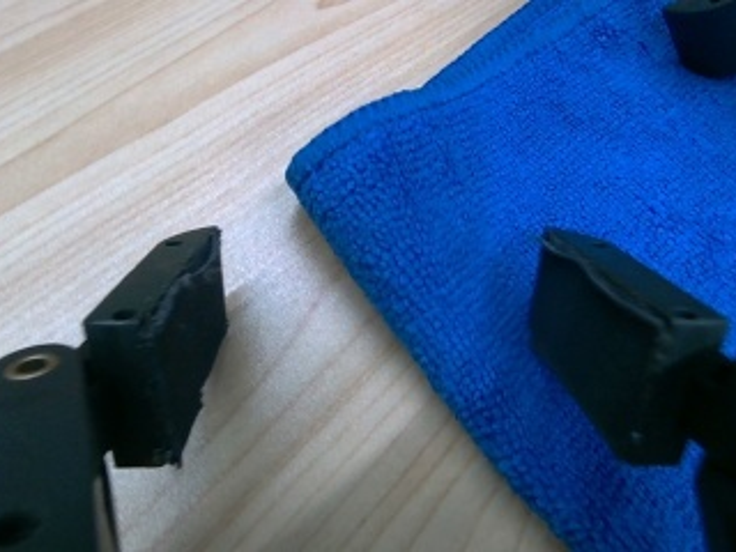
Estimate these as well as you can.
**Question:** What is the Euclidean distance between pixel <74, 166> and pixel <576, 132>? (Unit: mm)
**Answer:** 117 mm

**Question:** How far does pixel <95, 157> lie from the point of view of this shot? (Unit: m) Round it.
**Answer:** 0.12 m

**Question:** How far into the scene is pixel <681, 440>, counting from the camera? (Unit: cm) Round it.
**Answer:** 7 cm

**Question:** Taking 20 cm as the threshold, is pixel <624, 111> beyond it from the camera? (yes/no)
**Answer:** no

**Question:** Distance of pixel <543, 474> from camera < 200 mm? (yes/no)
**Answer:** yes

